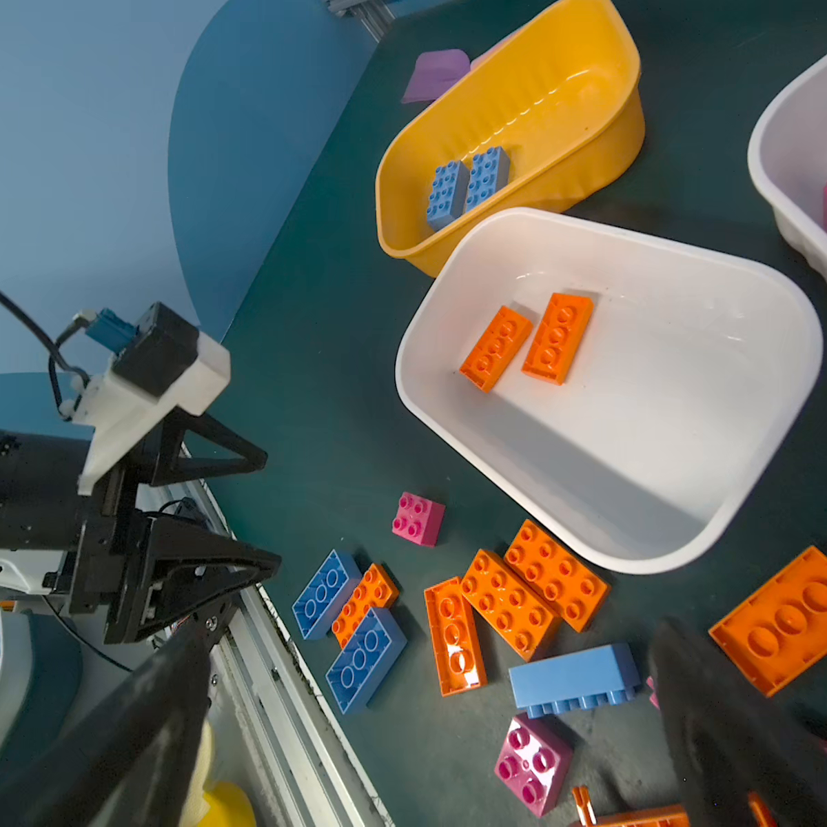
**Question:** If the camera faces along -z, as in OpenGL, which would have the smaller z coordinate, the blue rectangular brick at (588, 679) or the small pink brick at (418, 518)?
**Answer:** the small pink brick

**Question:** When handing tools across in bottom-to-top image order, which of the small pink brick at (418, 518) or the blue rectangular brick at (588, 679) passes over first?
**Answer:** the blue rectangular brick

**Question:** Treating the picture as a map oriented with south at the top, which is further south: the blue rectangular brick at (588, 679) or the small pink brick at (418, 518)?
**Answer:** the small pink brick

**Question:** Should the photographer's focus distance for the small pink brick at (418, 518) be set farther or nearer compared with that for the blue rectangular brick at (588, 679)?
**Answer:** farther

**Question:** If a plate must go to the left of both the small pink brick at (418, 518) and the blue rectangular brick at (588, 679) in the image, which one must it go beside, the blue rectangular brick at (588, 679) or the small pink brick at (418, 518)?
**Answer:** the small pink brick

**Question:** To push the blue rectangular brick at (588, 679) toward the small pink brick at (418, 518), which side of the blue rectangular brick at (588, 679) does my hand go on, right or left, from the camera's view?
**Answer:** right

